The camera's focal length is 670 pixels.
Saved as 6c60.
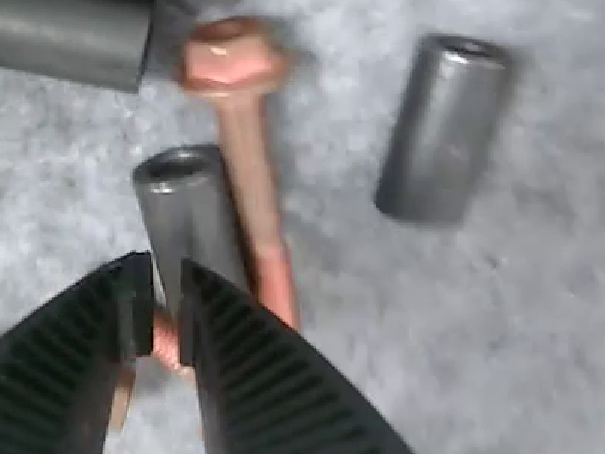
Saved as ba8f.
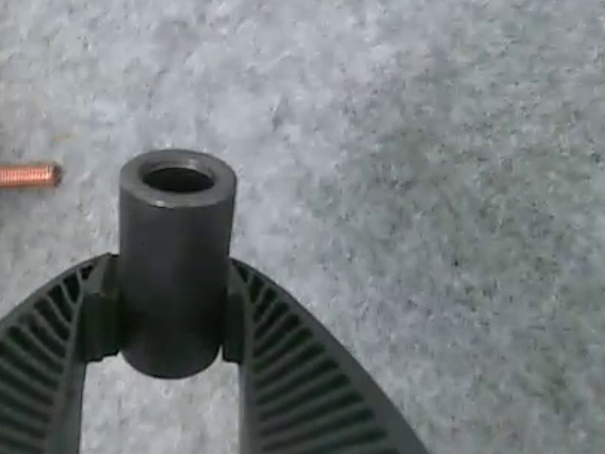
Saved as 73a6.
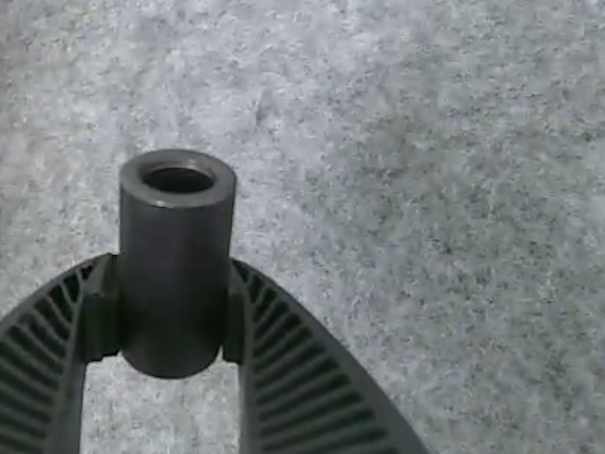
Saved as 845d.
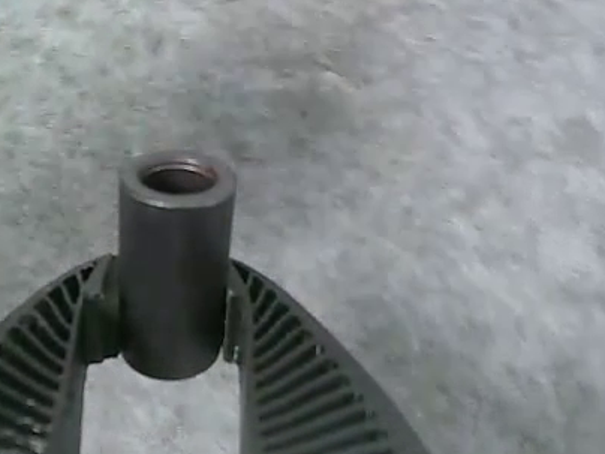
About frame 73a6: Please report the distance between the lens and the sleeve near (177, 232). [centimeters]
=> 11.1
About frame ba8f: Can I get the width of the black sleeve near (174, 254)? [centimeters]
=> 2.0
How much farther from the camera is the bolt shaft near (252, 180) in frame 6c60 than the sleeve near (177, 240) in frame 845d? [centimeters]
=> 2.2
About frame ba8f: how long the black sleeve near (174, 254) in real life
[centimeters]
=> 4.2
